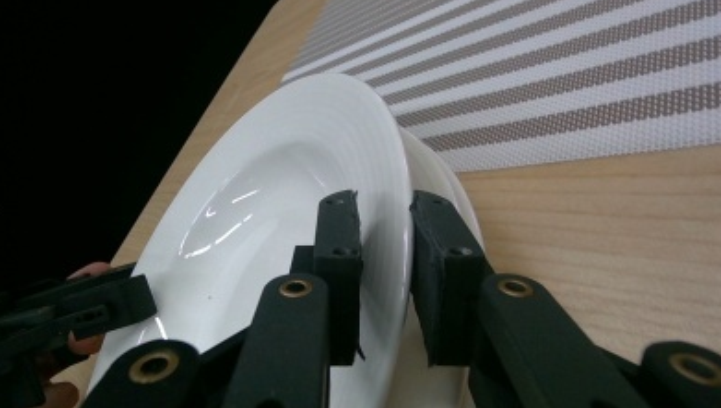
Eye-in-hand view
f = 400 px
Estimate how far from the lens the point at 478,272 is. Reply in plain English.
The distance between the camera and the point at 478,272 comes out to 72 mm.
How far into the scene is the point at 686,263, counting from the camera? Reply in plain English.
The distance between the camera and the point at 686,263 comes out to 117 mm.
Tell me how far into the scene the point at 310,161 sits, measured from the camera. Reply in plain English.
Along the camera's viewing axis, the point at 310,161 is 180 mm out.
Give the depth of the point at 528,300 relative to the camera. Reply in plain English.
The camera depth at the point at 528,300 is 66 mm.
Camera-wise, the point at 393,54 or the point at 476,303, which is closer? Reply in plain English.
Of the point at 393,54 and the point at 476,303, nearest the camera position is the point at 476,303.
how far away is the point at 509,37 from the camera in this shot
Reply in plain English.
Seen from the camera, the point at 509,37 lies at a depth of 218 mm.
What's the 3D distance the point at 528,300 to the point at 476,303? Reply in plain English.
From the point at 528,300 to the point at 476,303 it is 10 mm.
